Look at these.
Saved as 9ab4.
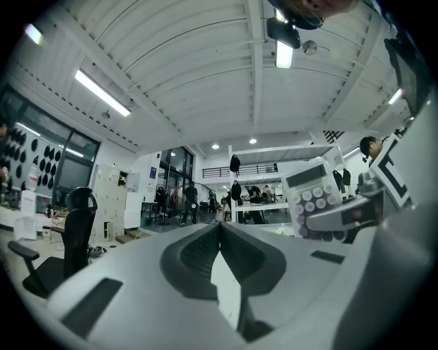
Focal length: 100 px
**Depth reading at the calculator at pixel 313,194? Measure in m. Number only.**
0.14

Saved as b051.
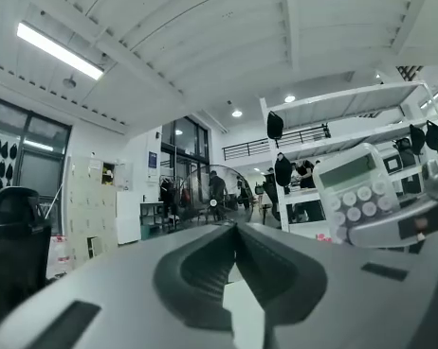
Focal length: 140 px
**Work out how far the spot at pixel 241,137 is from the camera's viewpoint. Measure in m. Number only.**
8.07

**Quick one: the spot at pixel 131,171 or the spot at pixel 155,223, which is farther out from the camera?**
spot at pixel 155,223

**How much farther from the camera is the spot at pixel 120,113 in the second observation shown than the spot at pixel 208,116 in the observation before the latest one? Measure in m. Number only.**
0.48

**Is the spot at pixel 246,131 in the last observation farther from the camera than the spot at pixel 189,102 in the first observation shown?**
yes

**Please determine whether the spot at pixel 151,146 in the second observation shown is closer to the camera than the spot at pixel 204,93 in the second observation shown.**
no

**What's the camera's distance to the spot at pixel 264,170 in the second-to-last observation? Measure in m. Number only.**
7.90

